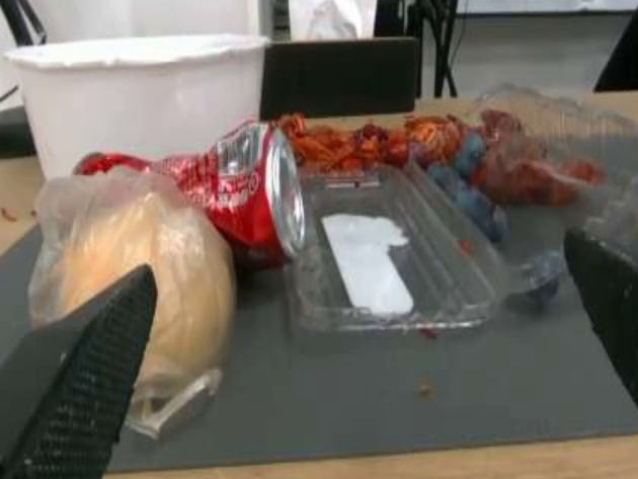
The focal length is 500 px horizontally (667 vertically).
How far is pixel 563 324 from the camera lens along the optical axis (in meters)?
0.251

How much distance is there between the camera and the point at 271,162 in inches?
10.22

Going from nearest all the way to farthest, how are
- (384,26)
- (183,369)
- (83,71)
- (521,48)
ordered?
(183,369)
(83,71)
(384,26)
(521,48)

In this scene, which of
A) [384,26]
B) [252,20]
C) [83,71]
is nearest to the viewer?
[83,71]

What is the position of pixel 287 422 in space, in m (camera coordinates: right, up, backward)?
(-0.013, -0.055, -0.199)

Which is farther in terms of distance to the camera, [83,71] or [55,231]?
[83,71]

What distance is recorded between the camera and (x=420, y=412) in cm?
20.2

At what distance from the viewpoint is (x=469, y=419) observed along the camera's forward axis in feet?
0.646

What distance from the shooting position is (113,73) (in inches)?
13.64

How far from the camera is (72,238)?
211mm

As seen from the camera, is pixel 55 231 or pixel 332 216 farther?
pixel 332 216

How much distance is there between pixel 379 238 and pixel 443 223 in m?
0.043

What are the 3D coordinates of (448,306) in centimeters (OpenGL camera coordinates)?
(6.7, -2.6, -26.3)

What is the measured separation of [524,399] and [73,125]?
331mm

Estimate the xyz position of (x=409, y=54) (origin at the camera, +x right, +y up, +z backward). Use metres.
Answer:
(0.124, 0.191, -0.685)

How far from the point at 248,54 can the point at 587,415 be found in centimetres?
31.2

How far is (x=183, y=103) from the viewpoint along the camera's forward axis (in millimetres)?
374

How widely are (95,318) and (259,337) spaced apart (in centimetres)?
15.6

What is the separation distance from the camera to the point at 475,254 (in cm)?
27.7

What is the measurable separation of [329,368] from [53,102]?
27.0cm

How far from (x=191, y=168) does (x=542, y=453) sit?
195mm

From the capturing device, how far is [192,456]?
18.6 cm

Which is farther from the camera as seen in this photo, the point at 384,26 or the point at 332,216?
the point at 384,26
